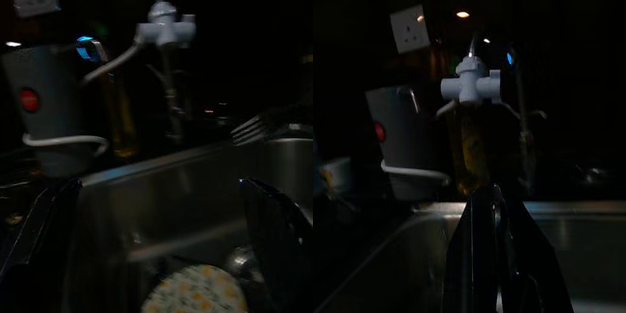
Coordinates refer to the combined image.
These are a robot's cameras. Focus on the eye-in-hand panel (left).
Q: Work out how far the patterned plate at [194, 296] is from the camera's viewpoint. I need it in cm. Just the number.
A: 41.5
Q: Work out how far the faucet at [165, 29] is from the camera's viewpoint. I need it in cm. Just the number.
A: 38.0
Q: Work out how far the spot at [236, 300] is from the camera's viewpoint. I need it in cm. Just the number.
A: 37.0
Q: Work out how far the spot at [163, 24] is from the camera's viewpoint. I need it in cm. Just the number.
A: 37.9
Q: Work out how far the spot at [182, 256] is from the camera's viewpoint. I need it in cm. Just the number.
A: 56.6
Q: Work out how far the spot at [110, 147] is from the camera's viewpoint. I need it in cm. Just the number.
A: 56.0
